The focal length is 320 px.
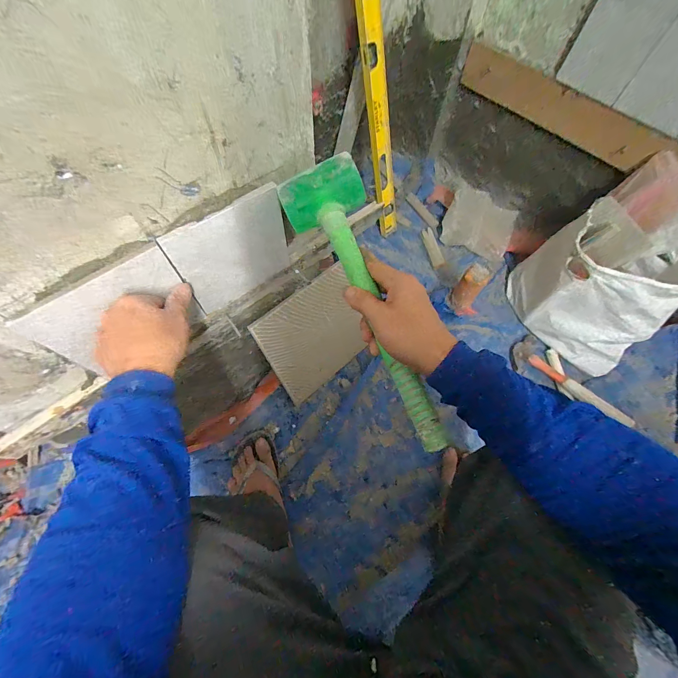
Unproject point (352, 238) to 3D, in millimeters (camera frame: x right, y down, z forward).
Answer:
(16, -117, 369)

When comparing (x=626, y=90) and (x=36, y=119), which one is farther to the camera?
(x=626, y=90)

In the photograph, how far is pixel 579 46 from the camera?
29.60 inches

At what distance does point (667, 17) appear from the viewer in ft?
2.11

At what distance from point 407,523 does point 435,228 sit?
907 mm

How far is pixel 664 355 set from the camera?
0.93 meters

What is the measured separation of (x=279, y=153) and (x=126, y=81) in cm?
16.3

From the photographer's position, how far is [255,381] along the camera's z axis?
0.76 meters

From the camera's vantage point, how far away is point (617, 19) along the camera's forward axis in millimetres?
692

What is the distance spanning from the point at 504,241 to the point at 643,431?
0.66 m

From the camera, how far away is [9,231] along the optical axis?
0.26 m

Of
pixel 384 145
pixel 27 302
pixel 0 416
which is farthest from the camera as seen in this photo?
pixel 384 145

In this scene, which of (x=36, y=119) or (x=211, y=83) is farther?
(x=211, y=83)

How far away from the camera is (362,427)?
79.7 cm

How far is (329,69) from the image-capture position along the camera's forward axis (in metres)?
0.86

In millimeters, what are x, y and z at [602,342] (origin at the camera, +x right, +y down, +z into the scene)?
(681, 9, 821)

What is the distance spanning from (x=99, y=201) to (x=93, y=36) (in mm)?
118

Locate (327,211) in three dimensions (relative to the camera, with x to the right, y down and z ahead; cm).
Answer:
(-1.4, -14.6, 36.5)

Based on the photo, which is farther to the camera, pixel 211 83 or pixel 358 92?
pixel 358 92

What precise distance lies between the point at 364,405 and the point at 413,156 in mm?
945

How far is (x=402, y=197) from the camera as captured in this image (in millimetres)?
1132

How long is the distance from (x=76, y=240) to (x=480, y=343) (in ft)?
2.98

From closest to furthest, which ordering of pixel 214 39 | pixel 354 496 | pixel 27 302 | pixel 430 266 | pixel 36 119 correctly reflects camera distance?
pixel 36 119, pixel 214 39, pixel 27 302, pixel 354 496, pixel 430 266
